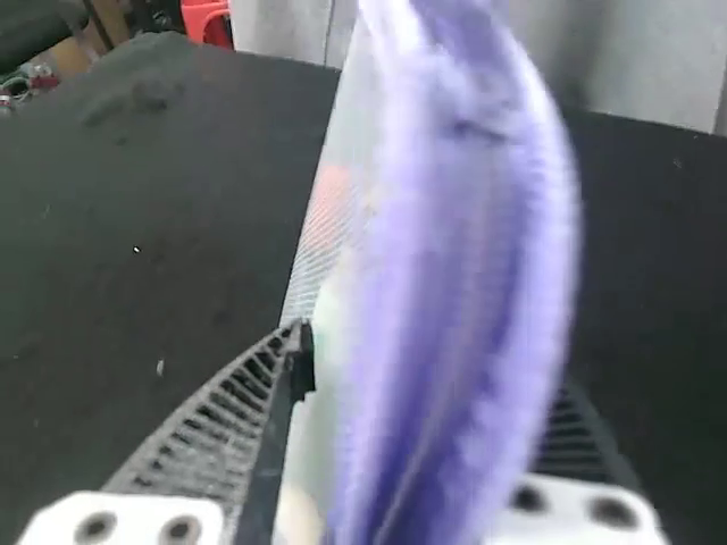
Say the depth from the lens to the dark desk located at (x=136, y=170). It's roughly 41.7 centimeters from the lens.
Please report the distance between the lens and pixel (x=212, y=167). 40.6 centimeters.
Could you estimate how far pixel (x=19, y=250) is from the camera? Approximately 37.0 centimeters.
